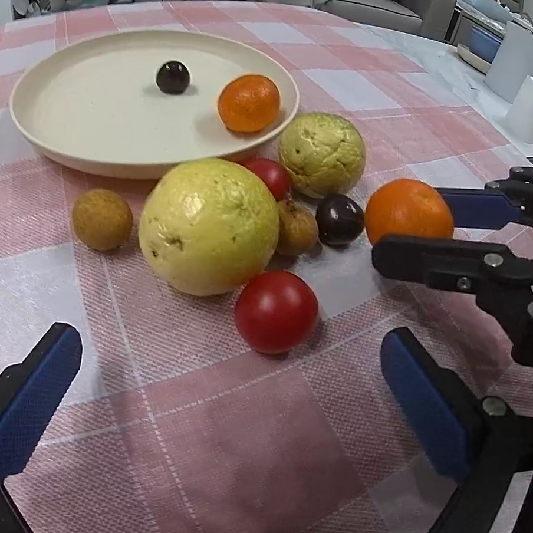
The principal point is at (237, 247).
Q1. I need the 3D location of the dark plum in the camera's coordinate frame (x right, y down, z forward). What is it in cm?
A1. (5.2, -0.1, 16.8)

